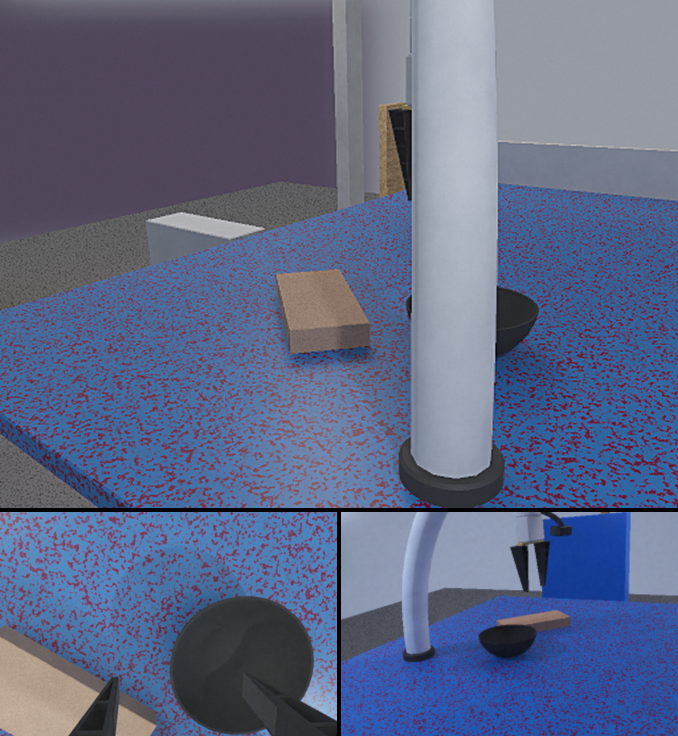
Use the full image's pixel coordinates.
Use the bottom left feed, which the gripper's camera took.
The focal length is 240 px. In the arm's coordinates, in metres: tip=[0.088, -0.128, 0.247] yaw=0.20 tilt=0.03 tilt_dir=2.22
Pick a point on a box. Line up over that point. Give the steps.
Box: pixel (44, 696)
Spot straight below the gripper: (157, 623)
Error right in the image ≈ -0.139 m
Error up in the image ≈ -0.080 m
Image right, in the arm's axes = (cos(yaw), sin(yaw)) = (cos(0.20), sin(0.20)) = (0.980, 0.199)
Image up, in the arm's axes = (-sin(yaw), cos(yaw)) = (-0.199, 0.980)
Move = error right × image right + error up × image up = -0.139 × (0.980, 0.199) + (-0.080) × (-0.199, 0.980) = (-0.120, -0.106) m
New position = tip + move = (0.088, -0.128) + (-0.120, -0.106) = (-0.032, -0.234) m
Length of the move = √((-0.120)² + (-0.106)²) = 0.160 m
Lined up to begin with (within 0.02 m)? 0.160 ≥ 0.02, so no
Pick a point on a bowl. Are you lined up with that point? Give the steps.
Bowl: pixel (236, 652)
Spot straight below the gripper: (157, 623)
Error right in the image ≈ 0.104 m
Error up in the image ≈ -0.039 m
Image right, in the arm's axes = (cos(yaw), sin(yaw)) = (cos(0.20), sin(0.20)) = (0.980, 0.199)
Image up, in the arm's axes = (-sin(yaw), cos(yaw)) = (-0.199, 0.980)
Move = error right × image right + error up × image up = 0.104 × (0.980, 0.199) + (-0.039) × (-0.199, 0.980) = (0.110, -0.018) m
New position = tip + move = (0.088, -0.128) + (0.110, -0.018) = (0.198, -0.146) m
Length of the move = √(0.110² + (-0.018)²) = 0.111 m
Lined up (within 0.02 m)? 0.111 ≥ 0.02, so no
